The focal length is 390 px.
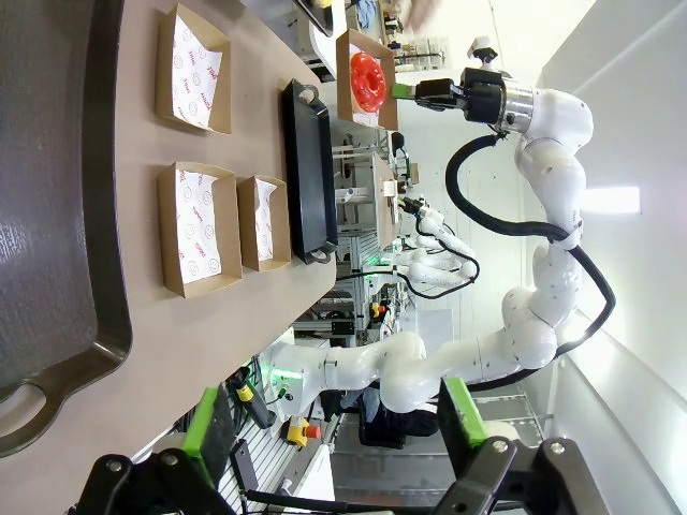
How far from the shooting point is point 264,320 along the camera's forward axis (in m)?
0.634

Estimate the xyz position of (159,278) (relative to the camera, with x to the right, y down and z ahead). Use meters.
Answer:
(-0.195, 0.017, 0.382)

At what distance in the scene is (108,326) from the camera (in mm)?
292

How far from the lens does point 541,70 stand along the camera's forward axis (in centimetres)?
378.1

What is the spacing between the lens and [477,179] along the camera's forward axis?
177.57 inches

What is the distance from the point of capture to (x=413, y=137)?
444.8cm

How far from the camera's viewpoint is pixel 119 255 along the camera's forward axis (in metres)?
0.290

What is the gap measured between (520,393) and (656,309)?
294.4 cm

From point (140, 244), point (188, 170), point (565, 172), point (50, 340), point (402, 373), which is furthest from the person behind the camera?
point (402, 373)

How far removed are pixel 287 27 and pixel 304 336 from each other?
264.2 cm

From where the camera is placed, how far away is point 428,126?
4.352 metres

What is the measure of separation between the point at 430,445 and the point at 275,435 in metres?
3.565

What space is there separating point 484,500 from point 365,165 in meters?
4.311

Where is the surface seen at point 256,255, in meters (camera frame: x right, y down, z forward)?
(-0.127, -0.010, 0.559)

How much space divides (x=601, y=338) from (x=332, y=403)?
227.8 centimetres

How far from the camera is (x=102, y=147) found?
27.4 cm

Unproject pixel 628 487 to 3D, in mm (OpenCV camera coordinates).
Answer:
(2050, 1617, 1891)

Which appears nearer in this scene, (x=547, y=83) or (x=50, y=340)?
(x=50, y=340)

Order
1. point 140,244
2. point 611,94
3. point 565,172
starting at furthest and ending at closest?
point 611,94 > point 565,172 > point 140,244

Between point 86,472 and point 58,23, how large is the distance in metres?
0.382

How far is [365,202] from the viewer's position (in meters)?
3.320

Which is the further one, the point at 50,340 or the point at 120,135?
the point at 120,135
